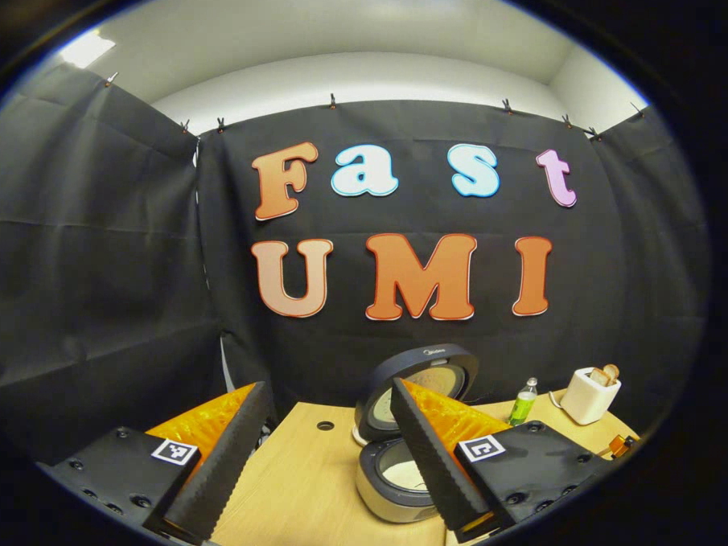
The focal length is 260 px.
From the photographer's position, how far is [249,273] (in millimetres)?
1011

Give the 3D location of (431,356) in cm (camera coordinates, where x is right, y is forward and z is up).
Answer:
(10.9, 37.3, -14.6)

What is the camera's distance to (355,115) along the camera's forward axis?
88.7 cm

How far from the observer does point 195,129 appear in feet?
3.02

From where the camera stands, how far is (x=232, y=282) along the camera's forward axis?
39.12 inches

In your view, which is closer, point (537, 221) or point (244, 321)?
point (537, 221)

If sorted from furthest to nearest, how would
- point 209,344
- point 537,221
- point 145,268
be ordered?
point 209,344, point 537,221, point 145,268

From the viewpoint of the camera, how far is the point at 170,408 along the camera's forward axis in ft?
1.90

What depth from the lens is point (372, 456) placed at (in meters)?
0.39

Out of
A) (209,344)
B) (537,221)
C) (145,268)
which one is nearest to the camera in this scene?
(145,268)

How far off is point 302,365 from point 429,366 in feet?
2.41

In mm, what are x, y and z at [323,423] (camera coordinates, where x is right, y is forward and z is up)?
(-118, 748, -596)

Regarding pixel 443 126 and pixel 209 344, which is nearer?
pixel 443 126

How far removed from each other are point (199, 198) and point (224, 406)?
3.841ft

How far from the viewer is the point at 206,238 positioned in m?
0.96

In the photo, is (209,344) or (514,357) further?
(209,344)

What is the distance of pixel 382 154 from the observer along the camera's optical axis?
0.88 meters

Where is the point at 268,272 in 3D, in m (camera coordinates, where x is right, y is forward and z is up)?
(-0.372, 0.951, 0.004)

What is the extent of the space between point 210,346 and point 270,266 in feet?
1.61

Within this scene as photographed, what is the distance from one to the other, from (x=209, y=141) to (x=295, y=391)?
4.639ft

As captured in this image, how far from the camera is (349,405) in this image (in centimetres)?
92.8

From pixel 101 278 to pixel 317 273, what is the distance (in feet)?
2.38

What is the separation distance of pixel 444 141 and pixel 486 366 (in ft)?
3.18
